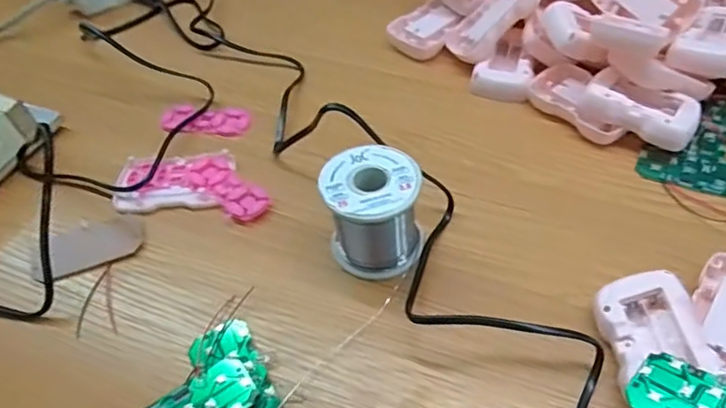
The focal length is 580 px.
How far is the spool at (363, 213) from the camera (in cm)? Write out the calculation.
Endpoints: (369, 145), (369, 280)
Real span ≈ 8.9 cm
Apparent span = 280 − 145 = 135 px
Distance = focal length × real span / apparent span = 580 × 8.9 / 135 = 38.2 cm
